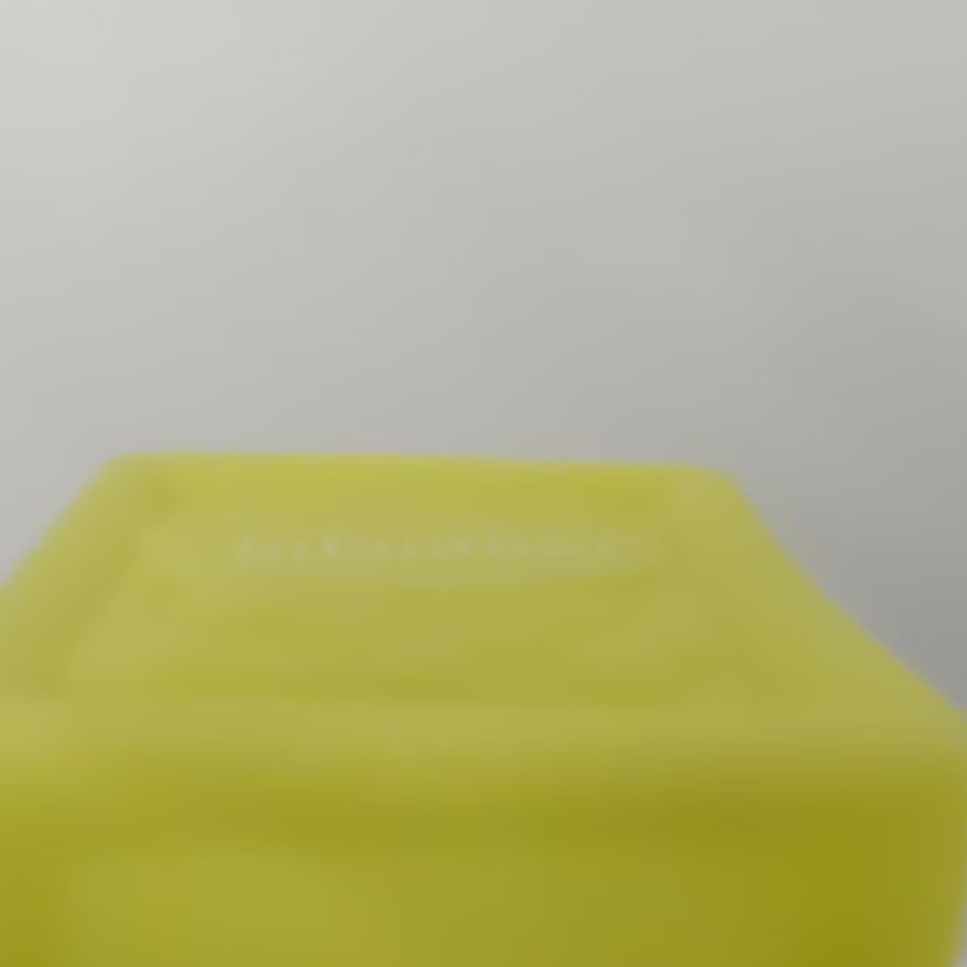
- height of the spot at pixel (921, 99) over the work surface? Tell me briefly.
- Its height is 0.0 cm.
